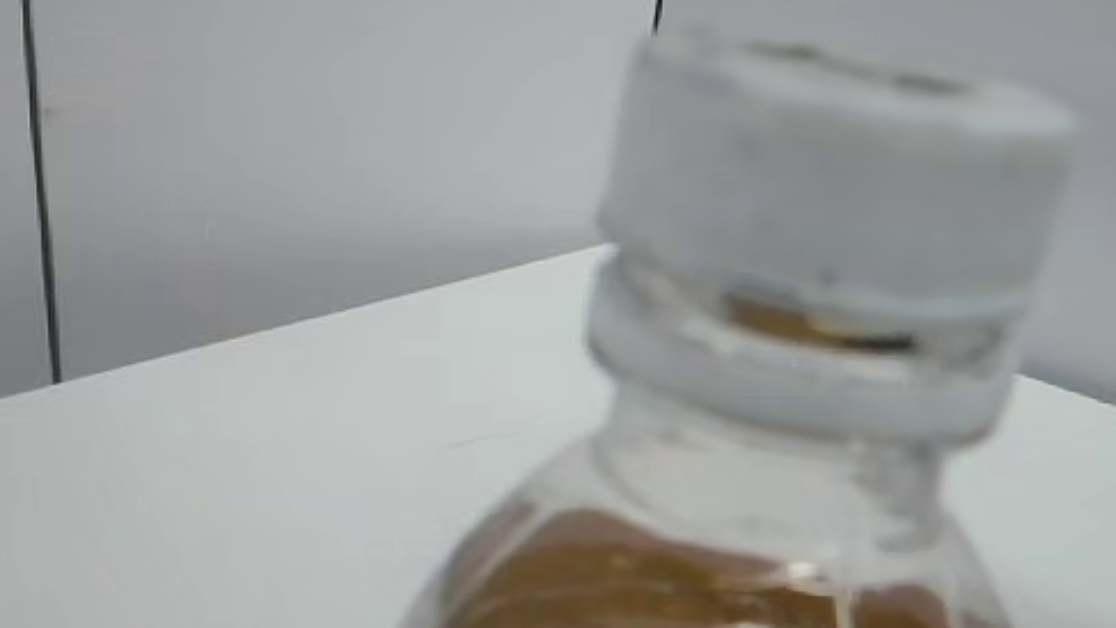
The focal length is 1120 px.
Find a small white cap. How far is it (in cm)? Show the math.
Location: (869, 198)
Edges: (616, 153), (1049, 230)
Apparent size = √((1049 - 616)² + (230 - 153)²) = 440 px
Actual size ≈ 29.2 cm
Depth = focal length × actual size / apparent size = 1120 × 29.2 / 440 = 74.3 cm
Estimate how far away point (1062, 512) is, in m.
0.53
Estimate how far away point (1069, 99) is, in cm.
65.5
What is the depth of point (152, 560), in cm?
38.4
